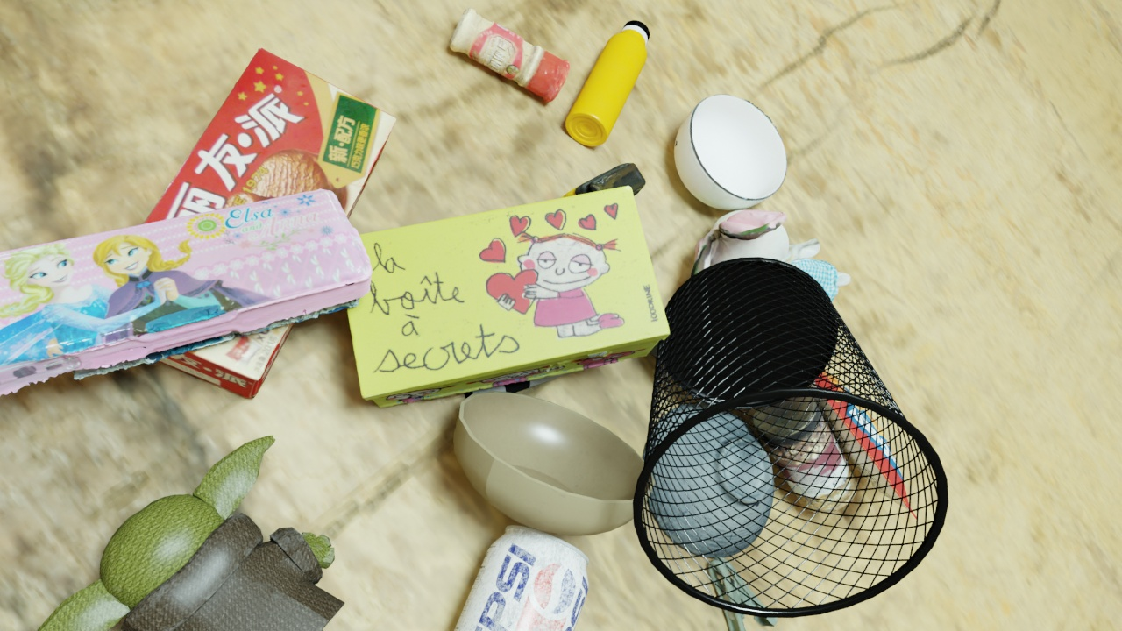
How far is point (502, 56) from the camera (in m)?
0.71
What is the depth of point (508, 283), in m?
0.56
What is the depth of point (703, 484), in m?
0.66
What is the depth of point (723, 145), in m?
0.76
